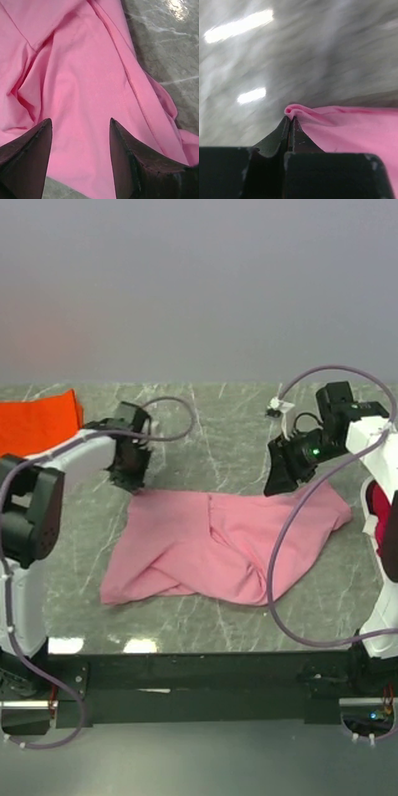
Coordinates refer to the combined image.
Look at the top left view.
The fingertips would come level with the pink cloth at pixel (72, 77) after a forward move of 4.1 in.
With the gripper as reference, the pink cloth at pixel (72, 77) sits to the left.
